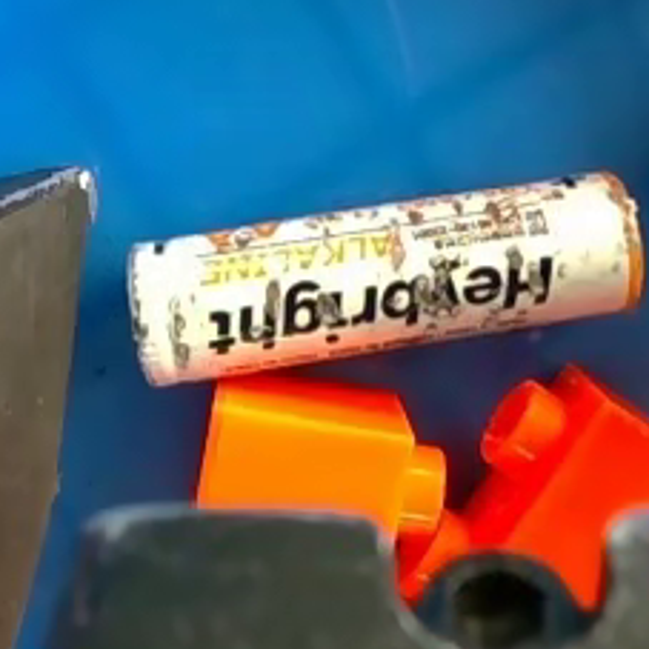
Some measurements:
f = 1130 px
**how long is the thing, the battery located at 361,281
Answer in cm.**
Approximately 4.8 centimeters

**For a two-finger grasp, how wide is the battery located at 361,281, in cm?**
Approximately 1.3 centimeters

